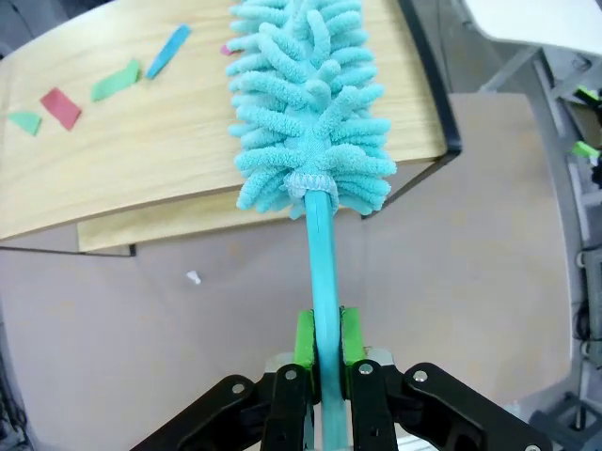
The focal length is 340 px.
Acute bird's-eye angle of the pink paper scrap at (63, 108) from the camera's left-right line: 38°
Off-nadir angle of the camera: 5°
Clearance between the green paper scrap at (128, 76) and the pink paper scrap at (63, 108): 1.3 cm
